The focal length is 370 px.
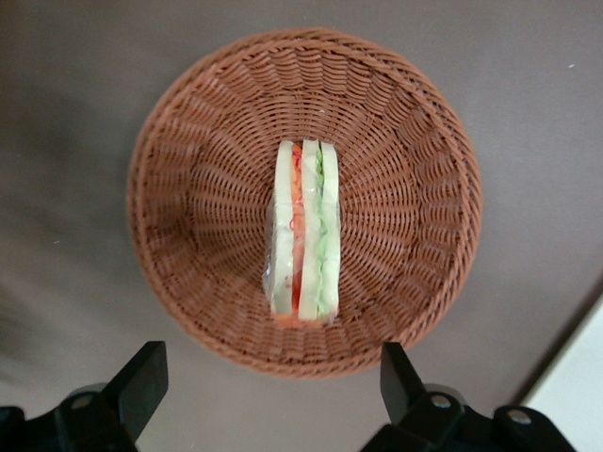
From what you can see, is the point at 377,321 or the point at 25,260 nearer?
the point at 377,321

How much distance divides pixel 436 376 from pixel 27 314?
0.455m

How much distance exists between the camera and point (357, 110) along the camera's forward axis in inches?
12.53

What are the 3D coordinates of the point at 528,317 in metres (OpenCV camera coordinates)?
(0.225, 0.087, 0.364)

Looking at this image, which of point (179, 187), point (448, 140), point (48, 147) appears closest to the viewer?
point (448, 140)

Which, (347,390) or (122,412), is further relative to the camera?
(347,390)

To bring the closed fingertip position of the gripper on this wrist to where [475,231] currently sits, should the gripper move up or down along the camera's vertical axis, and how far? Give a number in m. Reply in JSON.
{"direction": "up", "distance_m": 0.052}

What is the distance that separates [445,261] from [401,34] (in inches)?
7.80

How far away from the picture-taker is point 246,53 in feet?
0.893

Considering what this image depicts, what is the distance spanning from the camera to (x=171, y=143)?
0.310 metres

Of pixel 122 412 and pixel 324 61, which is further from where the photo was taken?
pixel 324 61

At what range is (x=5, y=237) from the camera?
386 mm

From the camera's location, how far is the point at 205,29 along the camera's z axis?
0.324m

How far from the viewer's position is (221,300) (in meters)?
0.360

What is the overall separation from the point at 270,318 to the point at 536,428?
0.296 m

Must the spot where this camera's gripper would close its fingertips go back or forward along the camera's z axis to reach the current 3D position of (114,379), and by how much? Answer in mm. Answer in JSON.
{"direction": "back", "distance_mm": 48}

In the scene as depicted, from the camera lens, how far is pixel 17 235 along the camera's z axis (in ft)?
1.262

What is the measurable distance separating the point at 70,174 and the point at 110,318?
0.159 meters

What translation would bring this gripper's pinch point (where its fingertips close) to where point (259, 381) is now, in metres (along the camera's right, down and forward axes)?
(-0.037, 0.115, 0.242)

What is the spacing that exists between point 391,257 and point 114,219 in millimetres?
280

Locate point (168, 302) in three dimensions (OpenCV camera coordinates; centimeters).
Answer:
(-12.2, 6.5, 32.9)

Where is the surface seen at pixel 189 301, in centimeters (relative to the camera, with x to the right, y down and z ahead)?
(-10.7, 6.6, 34.2)

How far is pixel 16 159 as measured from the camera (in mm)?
365

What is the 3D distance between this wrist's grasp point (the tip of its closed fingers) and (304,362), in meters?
0.188

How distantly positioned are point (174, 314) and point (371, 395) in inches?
9.00

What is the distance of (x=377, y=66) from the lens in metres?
0.266

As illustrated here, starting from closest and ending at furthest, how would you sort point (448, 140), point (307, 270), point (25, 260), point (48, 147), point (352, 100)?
point (307, 270) → point (448, 140) → point (352, 100) → point (48, 147) → point (25, 260)
